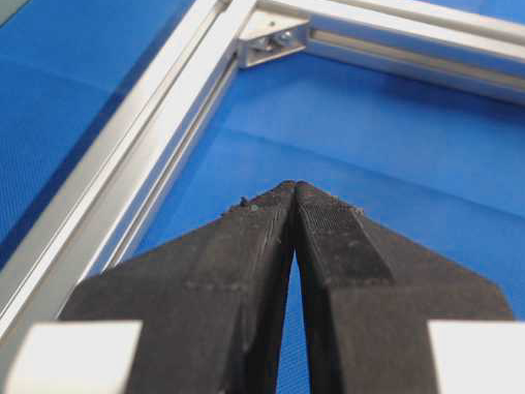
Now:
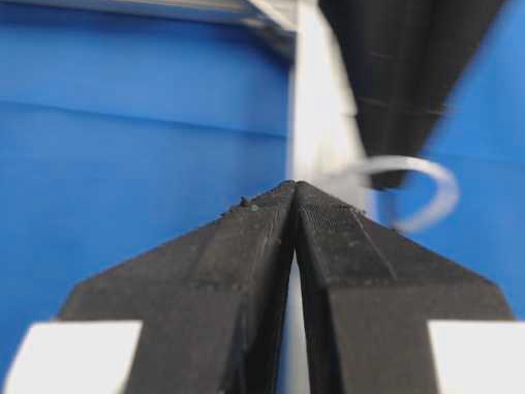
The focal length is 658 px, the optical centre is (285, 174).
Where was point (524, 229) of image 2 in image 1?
out of view
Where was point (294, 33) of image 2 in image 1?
out of view
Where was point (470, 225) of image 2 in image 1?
out of view
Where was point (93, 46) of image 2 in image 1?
[490, 135]
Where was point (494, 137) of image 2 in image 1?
out of view
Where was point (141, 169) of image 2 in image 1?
out of view
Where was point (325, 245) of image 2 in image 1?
on the gripper
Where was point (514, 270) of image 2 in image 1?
out of view
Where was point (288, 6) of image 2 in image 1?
out of view
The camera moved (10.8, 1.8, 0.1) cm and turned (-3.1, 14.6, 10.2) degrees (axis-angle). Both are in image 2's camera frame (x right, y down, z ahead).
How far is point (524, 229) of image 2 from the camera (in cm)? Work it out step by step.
Same point in image 1: out of view, so can't triangulate
Estimated depth ≈ 29.7 cm
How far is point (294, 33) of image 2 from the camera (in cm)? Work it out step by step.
Same point in image 1: out of view, so can't triangulate
Estimated depth ≈ 33.5 cm
